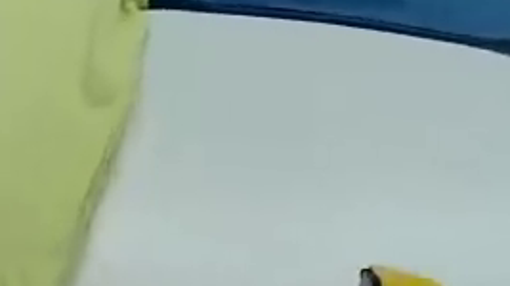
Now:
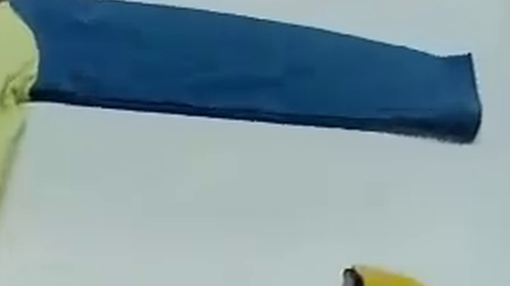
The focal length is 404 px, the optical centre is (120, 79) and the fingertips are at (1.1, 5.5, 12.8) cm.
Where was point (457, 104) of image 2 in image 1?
out of view
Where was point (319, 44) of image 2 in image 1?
out of view
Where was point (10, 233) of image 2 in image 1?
[152, 132]
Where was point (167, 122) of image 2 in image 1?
[294, 29]
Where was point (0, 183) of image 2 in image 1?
[134, 83]
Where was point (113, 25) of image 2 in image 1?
out of view
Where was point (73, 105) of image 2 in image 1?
[197, 12]
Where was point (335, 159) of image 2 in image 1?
[446, 74]
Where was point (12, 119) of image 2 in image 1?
[136, 24]
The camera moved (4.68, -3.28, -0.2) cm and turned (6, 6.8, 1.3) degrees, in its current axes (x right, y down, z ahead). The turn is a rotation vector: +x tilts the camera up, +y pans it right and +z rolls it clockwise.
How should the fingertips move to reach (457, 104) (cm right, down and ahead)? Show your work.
Same point in image 1: out of view, so can't triangulate
Depth: about 18.2 cm
Right of the camera: about 20.4 cm
Down from the camera: about 1.5 cm
From the fingertips = (right, down, depth) - fingertips = (20.4, 1.5, 18.2) - (1.1, 5.5, 12.8) = (19.3, -4.0, 5.4) cm
Between the fingers? no
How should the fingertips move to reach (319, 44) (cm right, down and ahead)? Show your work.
Same point in image 1: out of view, so can't triangulate
Depth: about 26.0 cm
Right of the camera: about 14.0 cm
Down from the camera: about -2.5 cm
From the fingertips = (right, down, depth) - fingertips = (14.0, -2.5, 26.0) - (1.1, 5.5, 12.8) = (12.9, -8.0, 13.2) cm
Between the fingers? no
